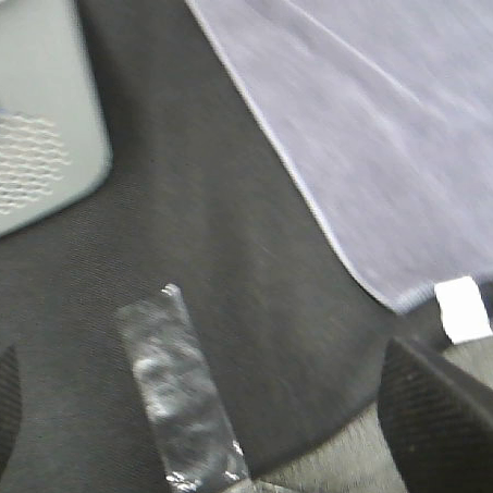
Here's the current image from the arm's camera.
quick check: the white sewn label at (464, 312) left or right of the tool tip
Reply in plain English. -> Pretty sure it's right.
How much does the wrist need to advance for the fingertips to be even with the white sewn label at (464, 312)? Reply in plain English. -> Estimated 20.6 cm.
